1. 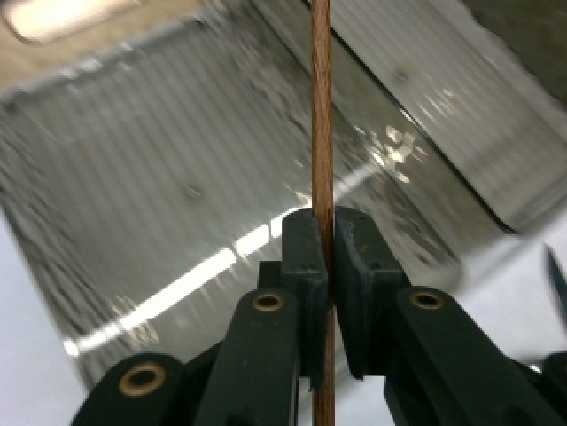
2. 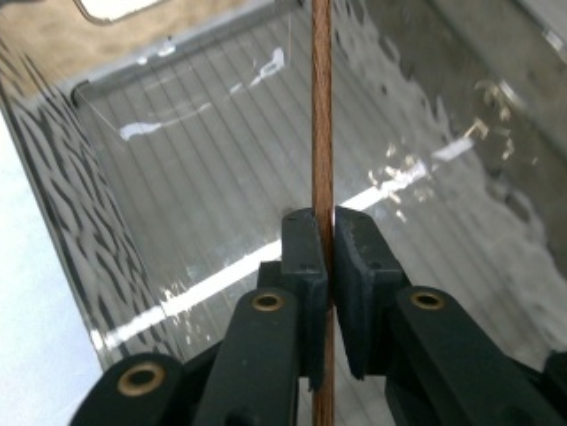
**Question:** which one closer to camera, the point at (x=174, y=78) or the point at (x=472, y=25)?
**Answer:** The point at (x=472, y=25)

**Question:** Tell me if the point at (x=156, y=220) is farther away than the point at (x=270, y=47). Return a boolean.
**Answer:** False

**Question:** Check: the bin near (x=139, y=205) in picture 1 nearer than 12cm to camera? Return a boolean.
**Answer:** False

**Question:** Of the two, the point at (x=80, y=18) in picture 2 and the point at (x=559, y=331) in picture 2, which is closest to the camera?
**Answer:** The point at (x=559, y=331) in picture 2

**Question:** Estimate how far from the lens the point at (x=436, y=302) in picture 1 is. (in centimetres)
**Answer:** 7cm

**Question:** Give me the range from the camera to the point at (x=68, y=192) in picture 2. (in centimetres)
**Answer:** 14cm

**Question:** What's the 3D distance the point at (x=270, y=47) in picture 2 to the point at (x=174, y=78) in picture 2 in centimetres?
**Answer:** 6cm

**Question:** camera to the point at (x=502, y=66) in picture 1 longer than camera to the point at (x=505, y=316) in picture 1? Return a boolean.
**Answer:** True

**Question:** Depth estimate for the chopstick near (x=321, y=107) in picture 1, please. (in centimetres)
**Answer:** 10cm

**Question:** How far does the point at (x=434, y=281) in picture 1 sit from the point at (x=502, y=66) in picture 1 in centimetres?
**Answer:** 19cm

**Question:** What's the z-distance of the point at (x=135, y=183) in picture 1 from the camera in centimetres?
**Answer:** 25cm

